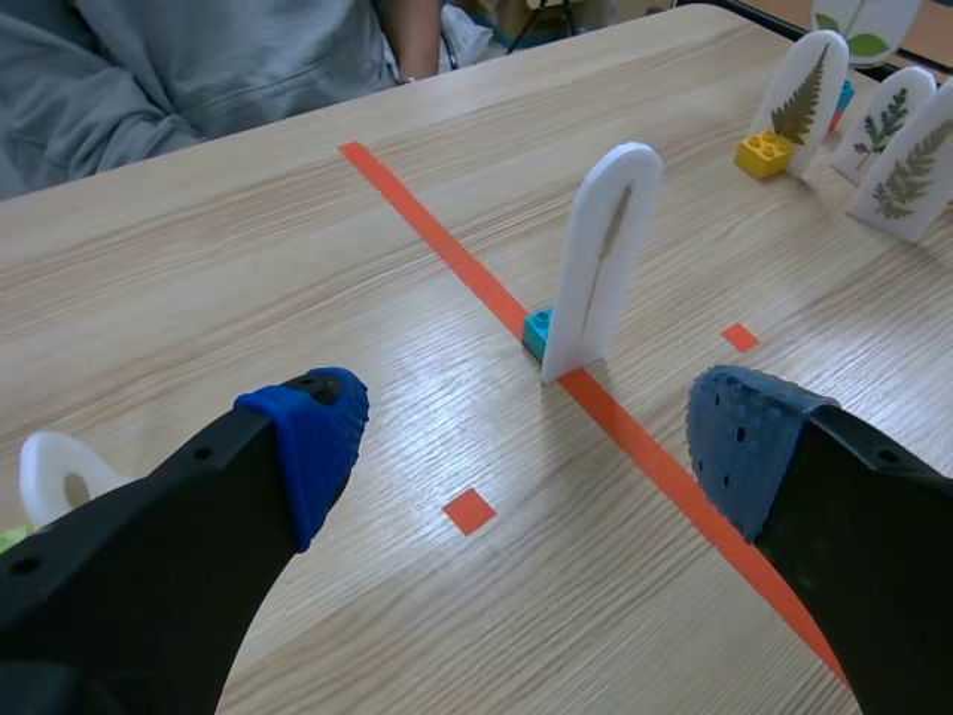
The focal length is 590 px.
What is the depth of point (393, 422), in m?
0.333
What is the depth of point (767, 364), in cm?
37.4
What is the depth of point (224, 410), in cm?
33.1
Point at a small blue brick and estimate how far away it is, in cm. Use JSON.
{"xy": [536, 329], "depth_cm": 35.4}
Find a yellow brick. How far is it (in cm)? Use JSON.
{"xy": [764, 151], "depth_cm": 48.6}
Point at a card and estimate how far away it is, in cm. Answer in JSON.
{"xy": [602, 253], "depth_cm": 28.6}
